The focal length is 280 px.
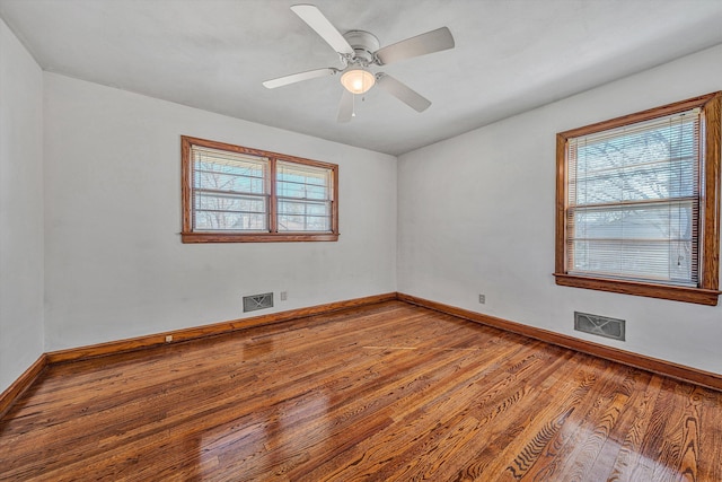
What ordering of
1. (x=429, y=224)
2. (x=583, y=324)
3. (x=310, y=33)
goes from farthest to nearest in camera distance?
(x=429, y=224)
(x=583, y=324)
(x=310, y=33)

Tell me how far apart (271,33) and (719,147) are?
11.2 feet

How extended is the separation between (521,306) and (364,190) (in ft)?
9.16

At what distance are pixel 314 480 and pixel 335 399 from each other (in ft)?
2.13

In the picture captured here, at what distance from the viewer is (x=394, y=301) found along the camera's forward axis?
4844 millimetres

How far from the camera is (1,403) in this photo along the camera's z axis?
180cm

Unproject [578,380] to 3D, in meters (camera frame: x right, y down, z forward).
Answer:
(1.73, 1.11, 2.22)

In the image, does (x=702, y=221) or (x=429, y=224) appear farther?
(x=429, y=224)

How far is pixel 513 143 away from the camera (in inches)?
131

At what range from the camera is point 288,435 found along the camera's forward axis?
5.32 feet

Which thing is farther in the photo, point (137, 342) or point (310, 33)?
point (137, 342)

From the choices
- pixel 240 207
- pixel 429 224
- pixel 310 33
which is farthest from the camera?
pixel 429 224

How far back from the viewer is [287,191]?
3.86 metres

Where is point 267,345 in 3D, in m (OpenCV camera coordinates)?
(-0.98, 1.10, 2.93)

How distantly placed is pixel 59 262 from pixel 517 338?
461 centimetres

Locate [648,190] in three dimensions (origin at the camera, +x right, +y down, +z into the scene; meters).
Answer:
(2.52, -0.45, 2.45)

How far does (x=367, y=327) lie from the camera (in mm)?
3475

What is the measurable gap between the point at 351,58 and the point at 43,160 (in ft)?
9.24

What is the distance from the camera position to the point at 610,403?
75.9 inches

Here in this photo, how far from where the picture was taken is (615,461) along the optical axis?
1447mm

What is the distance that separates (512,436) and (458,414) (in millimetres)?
313

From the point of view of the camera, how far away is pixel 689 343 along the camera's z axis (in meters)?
2.21

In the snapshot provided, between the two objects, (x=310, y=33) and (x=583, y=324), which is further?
(x=583, y=324)
